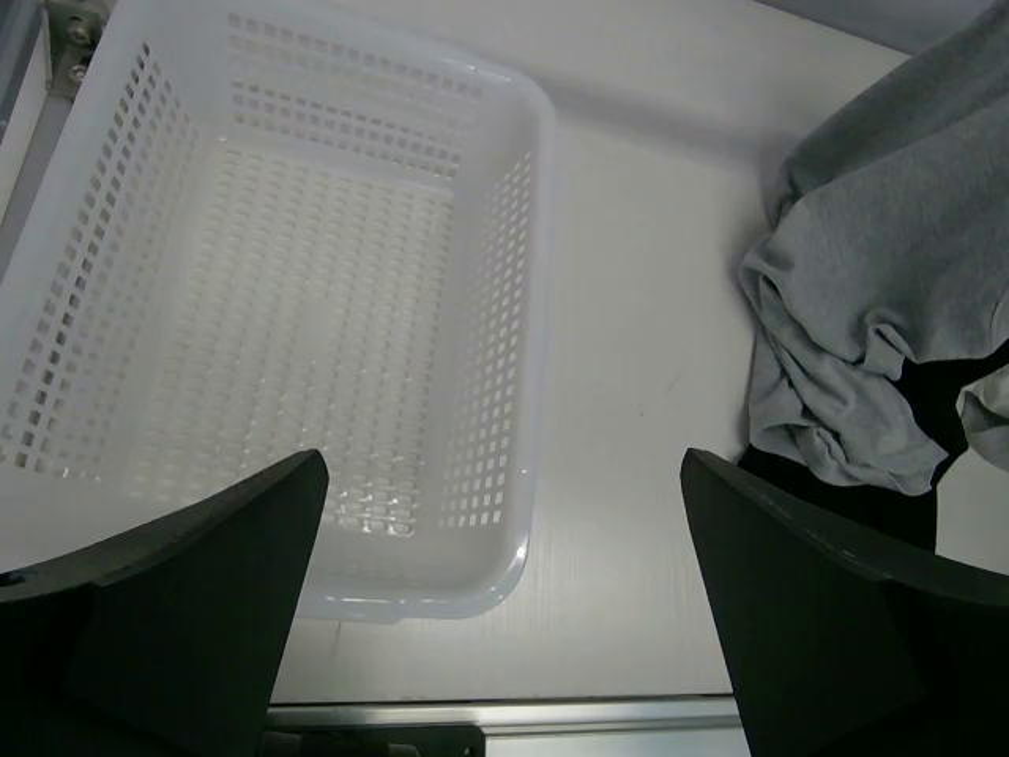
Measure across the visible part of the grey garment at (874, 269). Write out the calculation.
Physical size ≈ 33.6 cm
Edge pixels: (874, 85), (874, 484)
Apparent size = 484 − 85 = 399 px
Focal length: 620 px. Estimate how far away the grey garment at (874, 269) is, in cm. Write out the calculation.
Depth = focal length × physical size / apparent size = 620 × 33.6 / 399 = 52.2 cm
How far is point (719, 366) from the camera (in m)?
0.526
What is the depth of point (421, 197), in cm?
48.2
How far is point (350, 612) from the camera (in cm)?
29.1
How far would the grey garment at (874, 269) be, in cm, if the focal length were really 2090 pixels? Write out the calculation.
Depth = focal length × physical size / apparent size = 2090 × 33.6 / 399 = 176.0 cm
